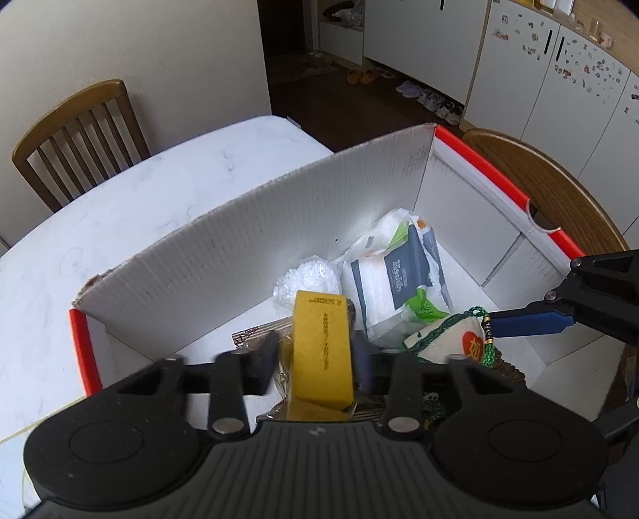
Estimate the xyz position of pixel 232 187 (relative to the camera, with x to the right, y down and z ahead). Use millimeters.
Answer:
(-96, -90, 325)

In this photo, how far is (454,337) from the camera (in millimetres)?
146

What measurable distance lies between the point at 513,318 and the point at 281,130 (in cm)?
36.4

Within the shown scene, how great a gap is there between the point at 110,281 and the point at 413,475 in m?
0.16

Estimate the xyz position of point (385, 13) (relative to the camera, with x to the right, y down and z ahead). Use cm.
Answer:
(49.1, -179.8, 151.0)

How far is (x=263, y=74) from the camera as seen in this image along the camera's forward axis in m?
1.01

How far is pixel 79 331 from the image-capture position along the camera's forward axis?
12.2 cm

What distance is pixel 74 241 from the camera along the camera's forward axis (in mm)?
293

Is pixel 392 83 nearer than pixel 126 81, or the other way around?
pixel 126 81

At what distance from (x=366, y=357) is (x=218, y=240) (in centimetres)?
10.9

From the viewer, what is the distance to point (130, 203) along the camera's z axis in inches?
12.64

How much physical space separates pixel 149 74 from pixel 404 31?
5.570 feet

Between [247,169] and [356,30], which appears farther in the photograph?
[356,30]

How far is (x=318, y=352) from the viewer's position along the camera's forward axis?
138 mm

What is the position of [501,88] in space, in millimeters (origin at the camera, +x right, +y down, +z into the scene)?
(1043, -1004, 1222)

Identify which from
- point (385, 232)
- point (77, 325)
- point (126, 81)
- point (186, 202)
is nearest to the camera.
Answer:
point (77, 325)

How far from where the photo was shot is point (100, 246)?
0.29 metres

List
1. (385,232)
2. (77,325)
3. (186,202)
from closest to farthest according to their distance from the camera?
(77,325) → (385,232) → (186,202)

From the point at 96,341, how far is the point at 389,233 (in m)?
0.21

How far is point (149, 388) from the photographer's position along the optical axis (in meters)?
0.08

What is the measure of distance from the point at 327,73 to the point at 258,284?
2.56 metres

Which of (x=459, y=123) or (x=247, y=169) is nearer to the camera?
(x=247, y=169)

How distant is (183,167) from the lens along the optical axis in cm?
35.0
